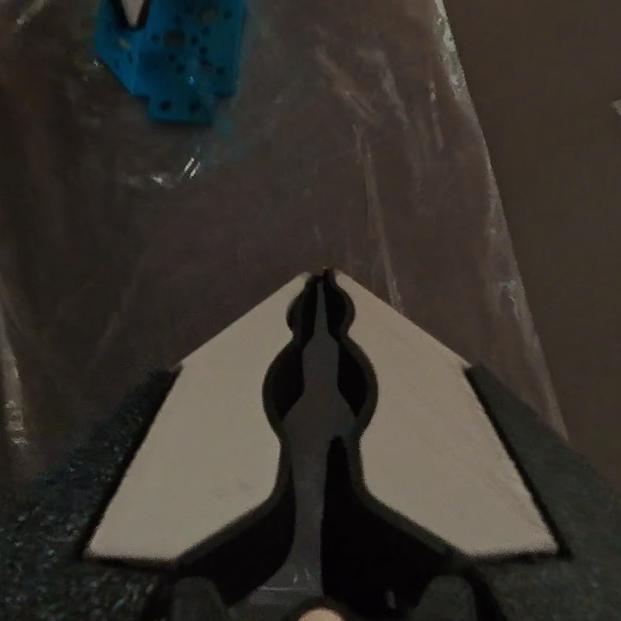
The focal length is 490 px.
**Question:** Say the depth of the bracket near (179, 58). Answer in a sentence.
**Answer:** Relative to the camera, the bracket near (179, 58) sits at a depth of 167 mm.

**Question:** Is the spot at (47, 545) in excess of 46 mm from the lens? Reply YES or NO.
**Answer:** YES

**Question:** Between the spot at (228, 452) and the spot at (222, 318), which is further from where the shot was taken? Answer in a sentence.
**Answer:** Depth comparison of the spot at (222, 318) and the spot at (228, 452): the farther is the spot at (222, 318).

**Question:** What's the distance to the spot at (481, 13) from the camera position? Answer in a sentence.
**Answer:** The estimated depth of the spot at (481, 13) from the camera is 165 mm.

**Question:** In three-dimensional space, how far apart are the bracket near (179, 58) and the spot at (222, 318)? Answer in a sentence.
**Answer:** In the real scene, the bracket near (179, 58) and the spot at (222, 318) are separated by 87 mm, point to point.

